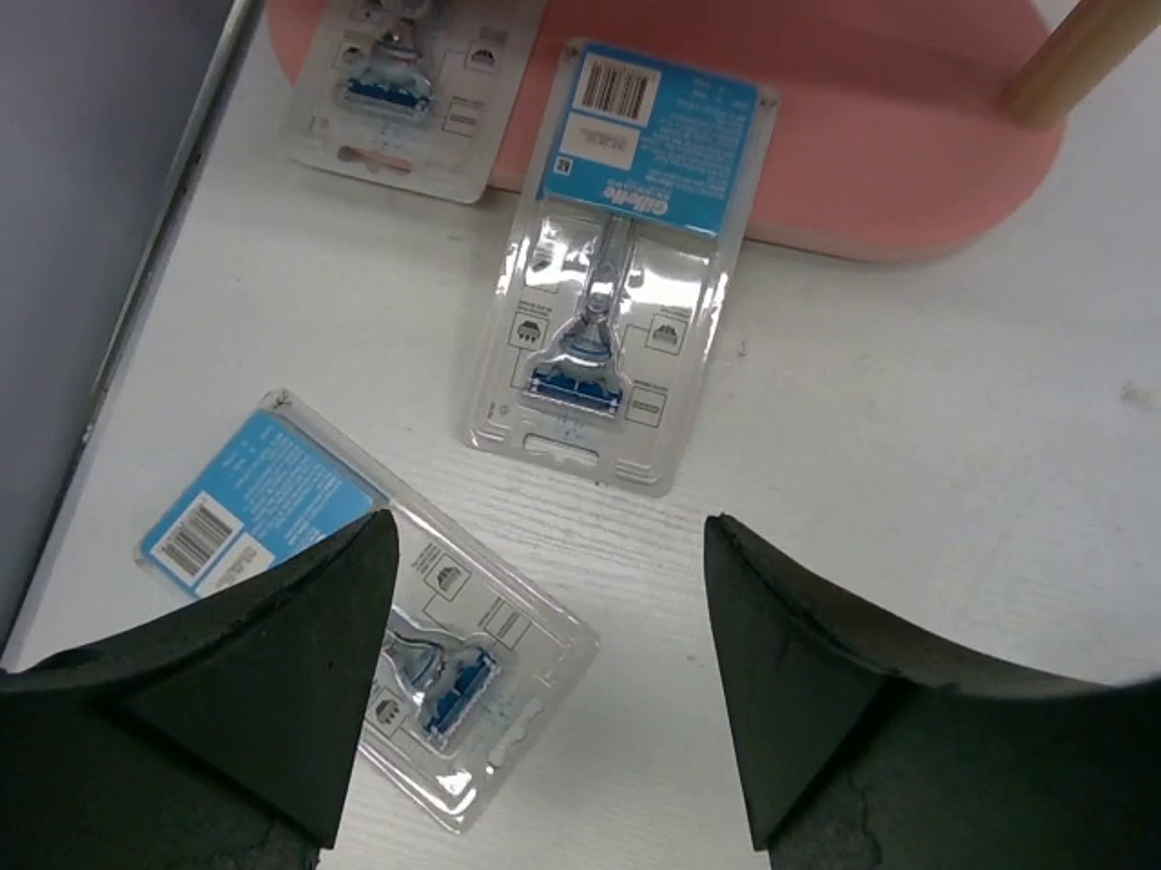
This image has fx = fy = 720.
Q: Along whichever side is longest, how long is the blister pack seen at <650, 145>?
A: 187 mm
Q: How far should the jaws open to grab the blister pack seen at <650, 145>?
A: 102 mm
